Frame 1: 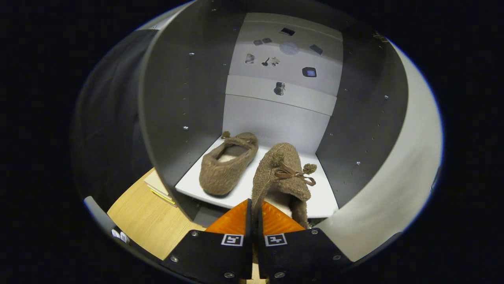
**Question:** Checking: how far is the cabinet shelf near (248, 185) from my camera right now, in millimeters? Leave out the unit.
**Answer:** 247

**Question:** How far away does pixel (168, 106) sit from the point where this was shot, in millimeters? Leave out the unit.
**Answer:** 159

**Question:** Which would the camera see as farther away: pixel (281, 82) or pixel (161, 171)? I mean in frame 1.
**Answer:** pixel (281, 82)

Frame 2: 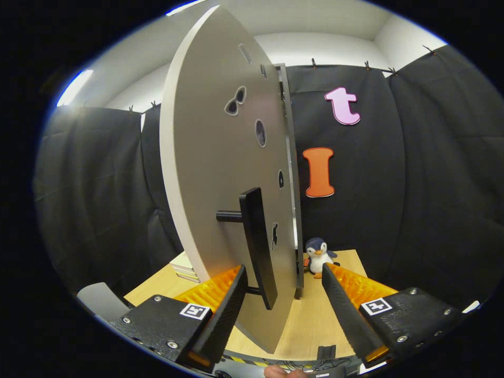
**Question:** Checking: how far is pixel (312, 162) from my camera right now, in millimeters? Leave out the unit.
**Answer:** 881

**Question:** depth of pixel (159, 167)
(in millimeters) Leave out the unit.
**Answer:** 1160

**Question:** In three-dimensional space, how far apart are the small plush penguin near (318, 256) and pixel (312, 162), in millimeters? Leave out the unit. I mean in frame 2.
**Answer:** 554

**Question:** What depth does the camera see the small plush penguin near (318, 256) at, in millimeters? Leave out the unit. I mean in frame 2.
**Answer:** 626

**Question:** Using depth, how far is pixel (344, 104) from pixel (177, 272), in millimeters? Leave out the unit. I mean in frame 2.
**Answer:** 1397

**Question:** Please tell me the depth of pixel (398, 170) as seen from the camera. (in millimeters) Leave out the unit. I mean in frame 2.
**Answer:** 715

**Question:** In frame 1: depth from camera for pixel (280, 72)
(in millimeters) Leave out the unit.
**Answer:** 310

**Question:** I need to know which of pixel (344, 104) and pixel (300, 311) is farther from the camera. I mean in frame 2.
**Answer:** pixel (344, 104)

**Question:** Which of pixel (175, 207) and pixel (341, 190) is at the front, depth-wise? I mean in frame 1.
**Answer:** pixel (341, 190)

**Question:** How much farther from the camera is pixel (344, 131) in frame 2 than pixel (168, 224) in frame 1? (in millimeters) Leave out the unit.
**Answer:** 472

